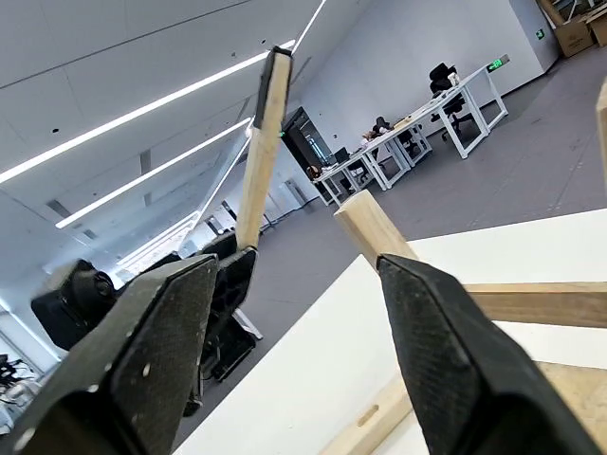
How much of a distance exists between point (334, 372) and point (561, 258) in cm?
35.1

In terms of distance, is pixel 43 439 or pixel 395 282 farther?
pixel 395 282

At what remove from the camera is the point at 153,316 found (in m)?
0.06

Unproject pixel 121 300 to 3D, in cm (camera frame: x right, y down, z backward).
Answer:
(-4.1, 1.3, -6.6)

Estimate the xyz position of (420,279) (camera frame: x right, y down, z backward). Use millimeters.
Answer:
(30, 8, -71)

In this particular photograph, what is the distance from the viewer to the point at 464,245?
1.722 feet

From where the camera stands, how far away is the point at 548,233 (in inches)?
16.31

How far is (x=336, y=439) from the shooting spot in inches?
12.87

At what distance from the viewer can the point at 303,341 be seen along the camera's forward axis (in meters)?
0.62

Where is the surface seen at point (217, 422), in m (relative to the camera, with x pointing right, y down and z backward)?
(-0.165, 0.355, -0.583)

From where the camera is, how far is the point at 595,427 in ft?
0.62

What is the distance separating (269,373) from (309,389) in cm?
15.8

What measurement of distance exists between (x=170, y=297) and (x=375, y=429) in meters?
0.32

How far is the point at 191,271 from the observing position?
81 millimetres

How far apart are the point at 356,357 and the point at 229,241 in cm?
35.2

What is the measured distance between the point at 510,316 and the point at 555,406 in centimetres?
17.0

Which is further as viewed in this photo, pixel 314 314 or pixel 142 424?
pixel 314 314

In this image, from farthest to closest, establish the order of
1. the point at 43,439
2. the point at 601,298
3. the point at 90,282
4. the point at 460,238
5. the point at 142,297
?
1. the point at 460,238
2. the point at 90,282
3. the point at 601,298
4. the point at 142,297
5. the point at 43,439

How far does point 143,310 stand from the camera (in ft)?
0.20

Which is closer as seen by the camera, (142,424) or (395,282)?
(142,424)

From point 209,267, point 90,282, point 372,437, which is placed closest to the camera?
point 209,267

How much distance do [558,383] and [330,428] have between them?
0.26m

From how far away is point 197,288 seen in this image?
3.33 inches
